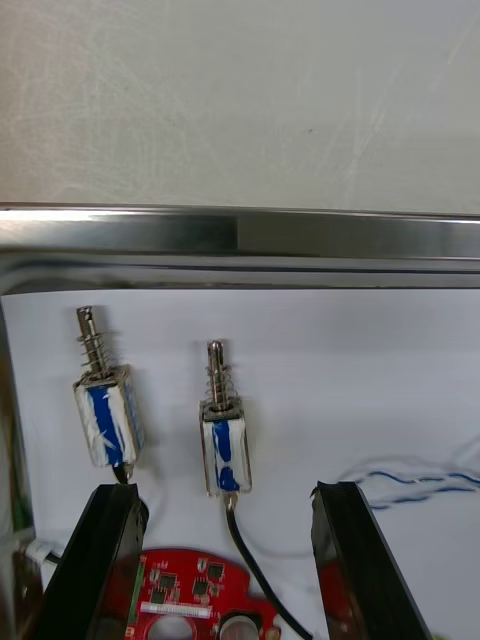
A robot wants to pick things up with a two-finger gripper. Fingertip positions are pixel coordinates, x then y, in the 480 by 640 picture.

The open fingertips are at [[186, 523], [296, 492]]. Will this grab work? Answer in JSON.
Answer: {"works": false, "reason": "misses"}

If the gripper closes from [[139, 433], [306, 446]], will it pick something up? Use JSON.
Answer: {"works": false, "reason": "blocked"}

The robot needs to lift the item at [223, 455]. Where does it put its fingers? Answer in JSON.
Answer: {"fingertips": [[170, 446], [275, 428]]}

